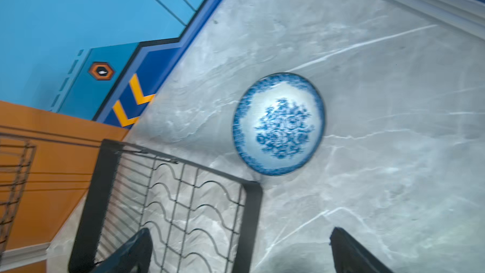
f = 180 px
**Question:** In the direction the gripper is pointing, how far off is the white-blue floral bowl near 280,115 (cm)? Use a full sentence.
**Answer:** The fingertips would draw level with the white-blue floral bowl near 280,115 after a forward move of 18.9 centimetres.

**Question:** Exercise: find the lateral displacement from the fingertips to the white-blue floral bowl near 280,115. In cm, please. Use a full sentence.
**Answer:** Seen from the wrist camera, the white-blue floral bowl near 280,115 is offset from the fingertips by 6.2 centimetres to the right.

